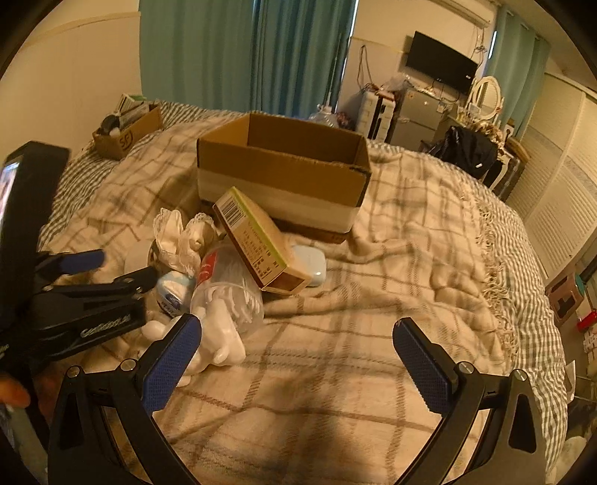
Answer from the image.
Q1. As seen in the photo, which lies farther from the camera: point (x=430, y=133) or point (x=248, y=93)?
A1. point (x=248, y=93)

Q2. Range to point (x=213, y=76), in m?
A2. Roughly 1.24 metres from the viewpoint.

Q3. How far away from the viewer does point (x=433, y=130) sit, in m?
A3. The camera is 1.63 metres from point (x=433, y=130).

